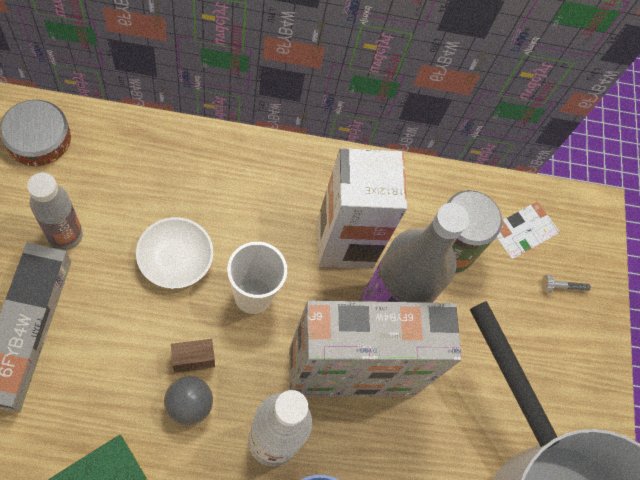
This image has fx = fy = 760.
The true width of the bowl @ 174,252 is 3.7 inches.
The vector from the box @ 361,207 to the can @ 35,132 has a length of 17.8 inches.
